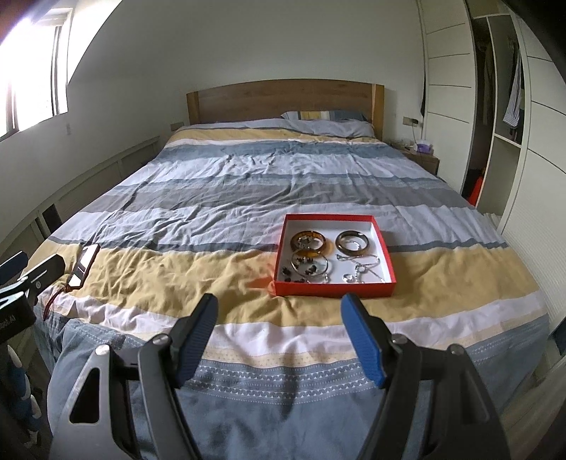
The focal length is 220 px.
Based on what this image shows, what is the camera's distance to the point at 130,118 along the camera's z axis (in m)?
1.435

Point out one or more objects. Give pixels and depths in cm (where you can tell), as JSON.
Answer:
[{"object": "dark bangle", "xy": [353, 241]}, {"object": "amber bangle", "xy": [311, 241]}, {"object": "red shallow box", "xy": [334, 287], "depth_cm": 32.8}, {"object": "thin hoop", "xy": [311, 265]}]

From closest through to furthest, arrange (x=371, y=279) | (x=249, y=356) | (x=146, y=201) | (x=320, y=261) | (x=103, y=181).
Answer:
(x=249, y=356)
(x=371, y=279)
(x=320, y=261)
(x=146, y=201)
(x=103, y=181)

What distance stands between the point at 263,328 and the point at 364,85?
2.076 m

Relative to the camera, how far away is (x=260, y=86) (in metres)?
1.600

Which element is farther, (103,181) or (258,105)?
(258,105)

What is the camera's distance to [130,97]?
1.331 meters

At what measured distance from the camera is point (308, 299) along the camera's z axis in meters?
0.343

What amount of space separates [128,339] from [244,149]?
3.839ft

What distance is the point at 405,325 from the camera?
272mm

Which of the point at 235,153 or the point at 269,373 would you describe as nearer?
the point at 269,373

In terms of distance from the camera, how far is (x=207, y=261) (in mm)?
421

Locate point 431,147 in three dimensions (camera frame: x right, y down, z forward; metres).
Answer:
(1.417, -0.854, 1.545)

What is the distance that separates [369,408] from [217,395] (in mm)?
185

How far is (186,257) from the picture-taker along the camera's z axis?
17.25 inches

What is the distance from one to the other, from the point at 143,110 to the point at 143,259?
204.7 centimetres

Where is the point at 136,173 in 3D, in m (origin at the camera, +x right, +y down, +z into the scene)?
(-0.806, -0.362, 0.990)

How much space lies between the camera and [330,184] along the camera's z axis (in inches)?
27.94
